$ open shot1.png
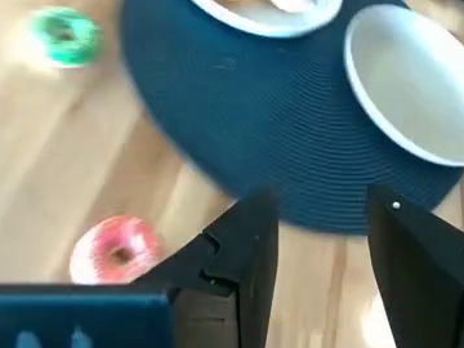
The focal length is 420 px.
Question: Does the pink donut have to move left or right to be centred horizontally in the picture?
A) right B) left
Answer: A)

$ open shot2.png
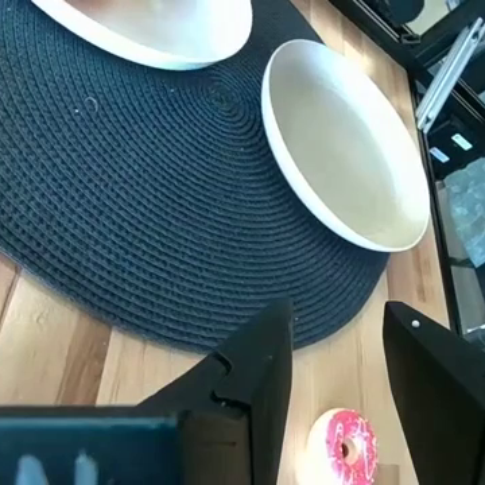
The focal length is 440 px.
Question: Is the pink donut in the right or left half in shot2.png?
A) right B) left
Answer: A)

